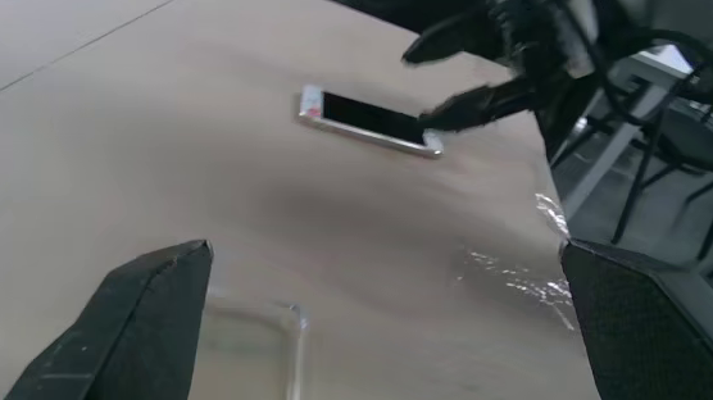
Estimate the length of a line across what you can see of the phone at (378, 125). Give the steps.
Actual size ≈ 11.6 cm
Endpoints: (301, 102), (441, 145)
Size in pixels = √((441 − 301)² + (145 − 102)²) = 146 px
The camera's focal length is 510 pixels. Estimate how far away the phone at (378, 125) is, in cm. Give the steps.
Distance = focal length × actual size / size in pixels = 510 × 11.6 / 146 = 40.5 cm
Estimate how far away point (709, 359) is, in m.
0.061
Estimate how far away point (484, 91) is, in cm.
31.8
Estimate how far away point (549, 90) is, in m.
0.295
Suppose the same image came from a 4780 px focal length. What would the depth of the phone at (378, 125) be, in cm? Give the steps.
Distance = focal length × actual size / size in pixels = 4780 × 11.6 / 146 = 379.8 cm
